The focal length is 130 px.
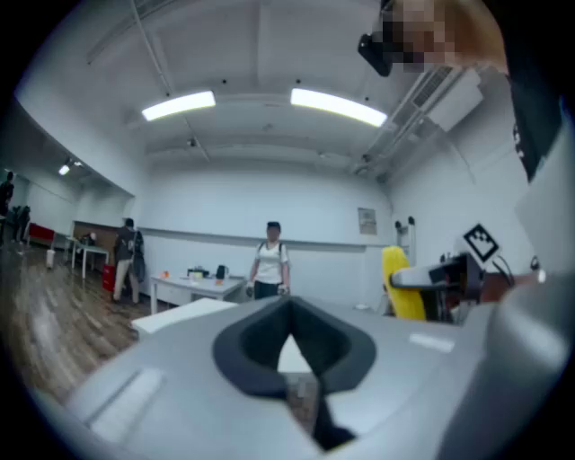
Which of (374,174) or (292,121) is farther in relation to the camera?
(374,174)

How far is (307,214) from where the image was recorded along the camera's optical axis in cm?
239.9

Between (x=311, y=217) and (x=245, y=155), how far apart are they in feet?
5.886

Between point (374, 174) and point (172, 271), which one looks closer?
point (172, 271)

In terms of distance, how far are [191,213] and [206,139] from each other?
1464 mm

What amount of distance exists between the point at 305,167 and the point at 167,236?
3128 millimetres

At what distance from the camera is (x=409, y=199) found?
206.5cm

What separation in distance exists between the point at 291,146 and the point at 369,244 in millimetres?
2316

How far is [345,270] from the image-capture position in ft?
7.603

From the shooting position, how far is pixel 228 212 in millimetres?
2284

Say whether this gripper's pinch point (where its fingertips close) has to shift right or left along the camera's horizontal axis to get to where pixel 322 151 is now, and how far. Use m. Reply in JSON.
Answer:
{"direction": "right", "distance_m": 0.583}

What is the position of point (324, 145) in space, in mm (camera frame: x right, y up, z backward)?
(661, 1556, -2199)

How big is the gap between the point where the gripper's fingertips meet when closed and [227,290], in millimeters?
1558

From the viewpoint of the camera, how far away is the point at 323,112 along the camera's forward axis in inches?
66.58

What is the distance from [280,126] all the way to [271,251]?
2.065 m

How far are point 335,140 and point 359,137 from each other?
45.0cm

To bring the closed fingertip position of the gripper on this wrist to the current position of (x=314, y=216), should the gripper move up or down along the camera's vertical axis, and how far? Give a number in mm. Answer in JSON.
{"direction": "up", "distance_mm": 306}

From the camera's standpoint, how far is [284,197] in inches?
95.65

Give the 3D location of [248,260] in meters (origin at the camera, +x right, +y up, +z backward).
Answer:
(-0.682, -0.527, -2.225)

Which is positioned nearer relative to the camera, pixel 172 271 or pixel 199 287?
pixel 199 287

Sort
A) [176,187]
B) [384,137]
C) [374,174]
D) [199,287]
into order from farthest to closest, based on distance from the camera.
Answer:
[374,174] > [176,187] > [384,137] > [199,287]

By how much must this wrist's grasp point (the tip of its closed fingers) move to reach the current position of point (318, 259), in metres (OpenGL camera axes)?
(0.518, -0.459, -2.210)

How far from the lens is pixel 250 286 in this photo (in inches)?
61.18

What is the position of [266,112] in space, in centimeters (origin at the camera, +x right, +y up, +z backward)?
(-35.1, 186.5, -174.2)

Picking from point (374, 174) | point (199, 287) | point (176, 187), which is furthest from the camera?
point (374, 174)

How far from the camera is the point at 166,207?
219.8cm

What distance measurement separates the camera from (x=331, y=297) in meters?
2.206
